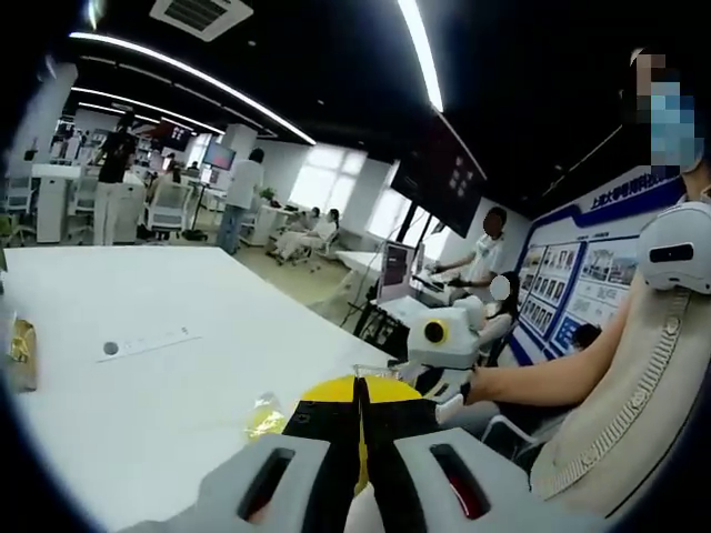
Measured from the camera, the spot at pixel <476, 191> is 100.8 centimetres away.
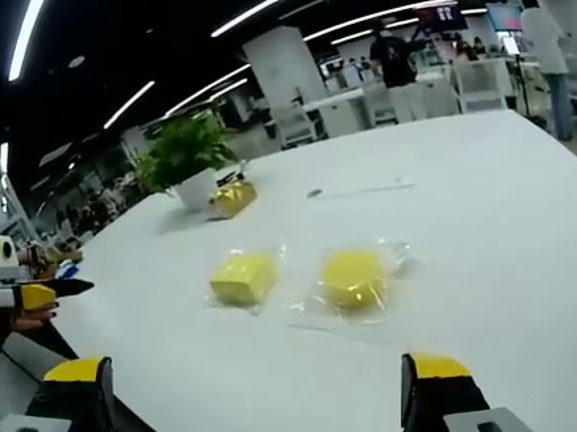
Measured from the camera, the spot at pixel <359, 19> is 469.1 centimetres away.
